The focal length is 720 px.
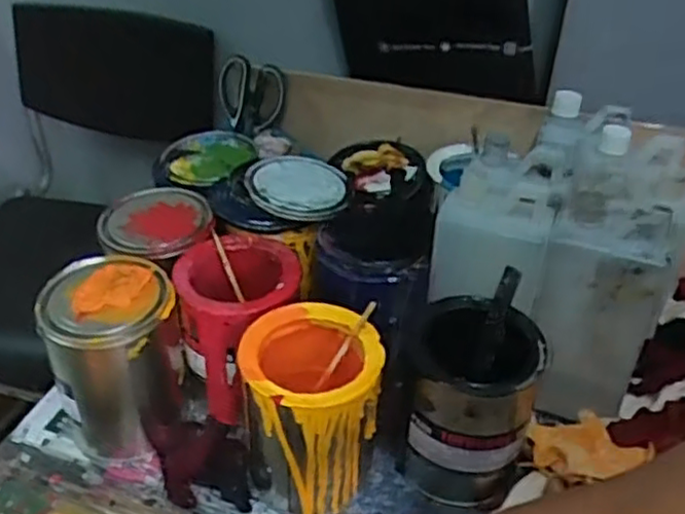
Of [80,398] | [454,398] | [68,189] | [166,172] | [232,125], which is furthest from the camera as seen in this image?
[68,189]

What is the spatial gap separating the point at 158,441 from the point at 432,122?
0.477 m

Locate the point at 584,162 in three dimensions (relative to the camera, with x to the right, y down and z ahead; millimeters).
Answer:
(228, -89, 680)

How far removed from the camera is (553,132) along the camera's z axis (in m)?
0.736

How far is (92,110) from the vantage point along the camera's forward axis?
107.6cm

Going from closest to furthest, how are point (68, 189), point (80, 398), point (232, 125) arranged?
point (80, 398), point (232, 125), point (68, 189)

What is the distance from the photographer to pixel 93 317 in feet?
1.857

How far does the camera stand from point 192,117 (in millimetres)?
1061

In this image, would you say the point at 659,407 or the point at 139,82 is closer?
the point at 659,407

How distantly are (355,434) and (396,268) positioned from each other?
153mm

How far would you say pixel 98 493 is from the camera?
60.6 centimetres

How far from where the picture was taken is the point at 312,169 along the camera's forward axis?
71.9 centimetres

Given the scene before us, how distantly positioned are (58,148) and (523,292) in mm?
830

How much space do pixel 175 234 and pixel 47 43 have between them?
0.521 metres

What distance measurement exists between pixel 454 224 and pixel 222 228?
21.7 centimetres

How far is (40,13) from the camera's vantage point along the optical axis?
1012mm

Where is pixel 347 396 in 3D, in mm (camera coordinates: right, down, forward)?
(3, 100, 517)

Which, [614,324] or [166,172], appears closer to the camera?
[614,324]

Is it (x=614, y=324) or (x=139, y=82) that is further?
(x=139, y=82)

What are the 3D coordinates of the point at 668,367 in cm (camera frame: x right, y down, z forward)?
(30.6, 10.4, 67.9)

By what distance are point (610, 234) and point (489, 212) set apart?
0.328 feet

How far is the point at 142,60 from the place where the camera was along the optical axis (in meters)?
1.016

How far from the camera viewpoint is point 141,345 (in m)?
0.572
